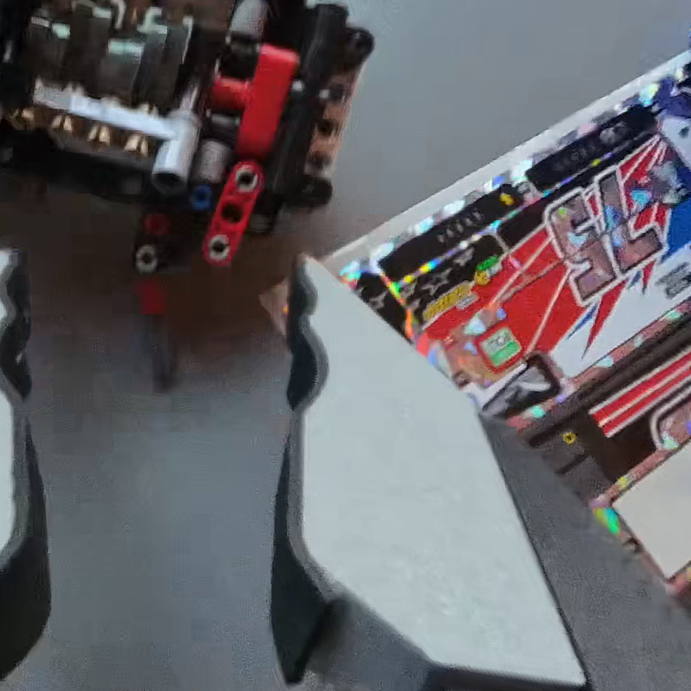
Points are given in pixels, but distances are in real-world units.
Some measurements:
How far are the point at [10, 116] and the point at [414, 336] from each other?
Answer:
113 millimeters
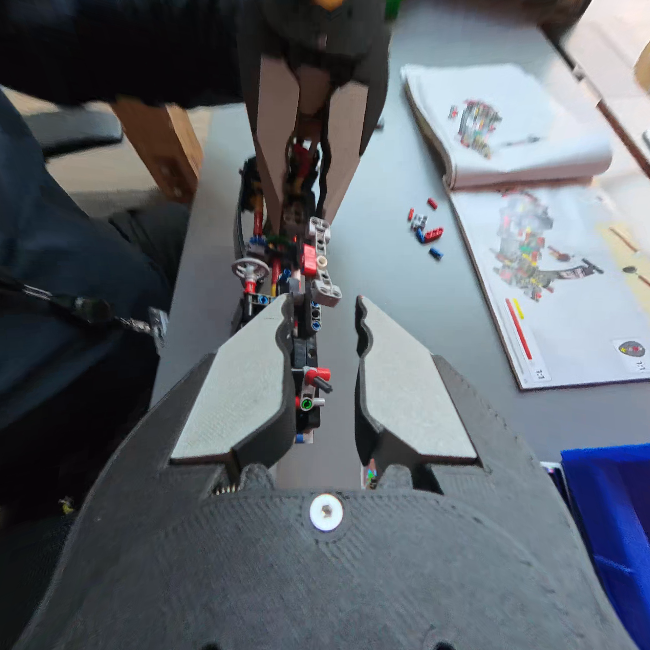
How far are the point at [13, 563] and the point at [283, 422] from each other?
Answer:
316 millimeters
